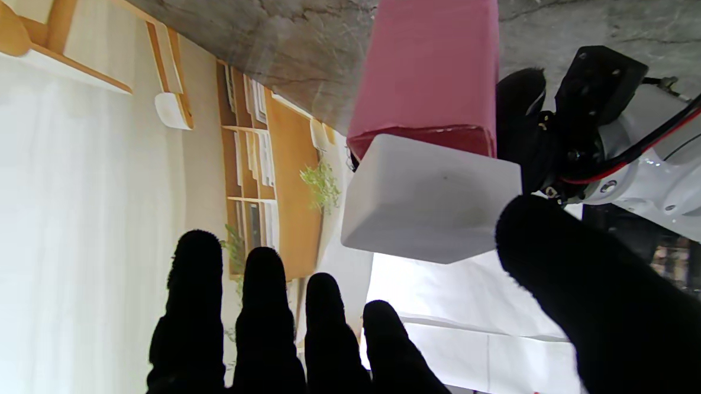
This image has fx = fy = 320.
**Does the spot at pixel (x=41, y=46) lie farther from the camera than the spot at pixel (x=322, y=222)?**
No.

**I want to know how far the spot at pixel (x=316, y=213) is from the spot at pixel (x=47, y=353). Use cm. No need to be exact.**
About 46 cm.

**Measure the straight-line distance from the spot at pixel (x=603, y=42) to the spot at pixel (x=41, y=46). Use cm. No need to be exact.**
About 58 cm.

